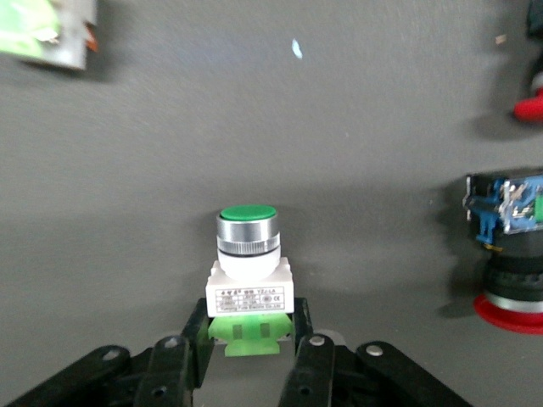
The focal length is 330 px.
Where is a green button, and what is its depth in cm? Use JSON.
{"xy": [242, 212], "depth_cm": 14.8}
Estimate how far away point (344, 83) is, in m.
0.153
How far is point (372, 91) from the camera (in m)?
0.154
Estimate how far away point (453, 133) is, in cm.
16.1
